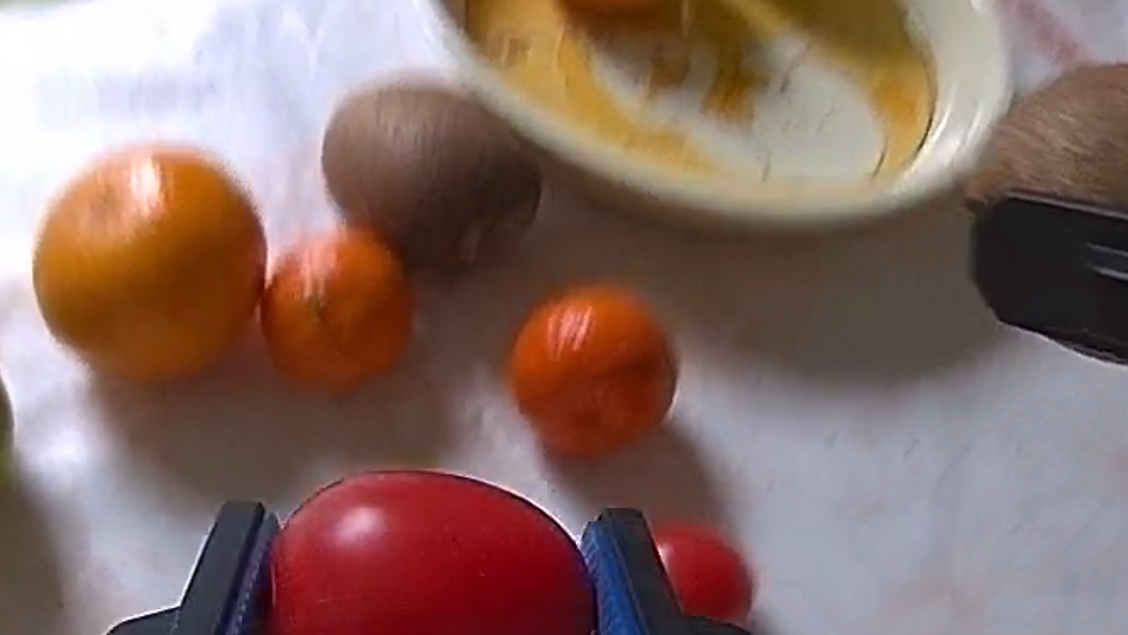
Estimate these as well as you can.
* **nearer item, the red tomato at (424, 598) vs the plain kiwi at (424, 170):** the red tomato
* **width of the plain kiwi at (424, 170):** 5.9 cm
